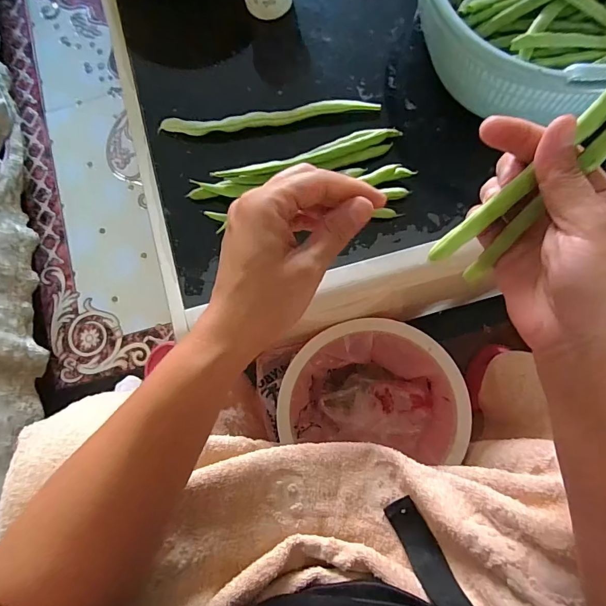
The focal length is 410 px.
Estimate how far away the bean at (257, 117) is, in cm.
43.2
